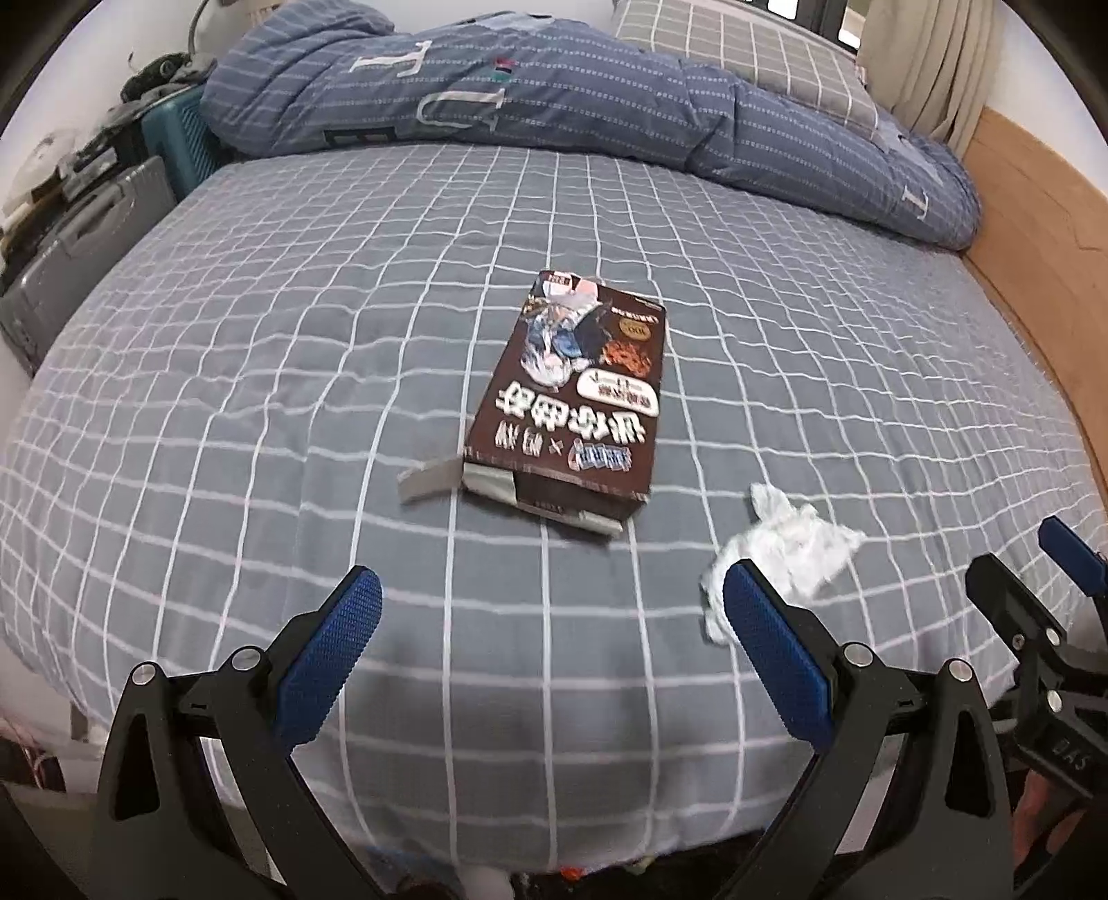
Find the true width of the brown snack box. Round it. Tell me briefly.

9 cm

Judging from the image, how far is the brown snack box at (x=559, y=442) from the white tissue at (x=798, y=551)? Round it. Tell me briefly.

My estimate is 14 cm.

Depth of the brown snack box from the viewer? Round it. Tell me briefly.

Roughly 20 cm from the viewpoint.

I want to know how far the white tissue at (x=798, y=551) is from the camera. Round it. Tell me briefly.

Somewhere near 20 cm.

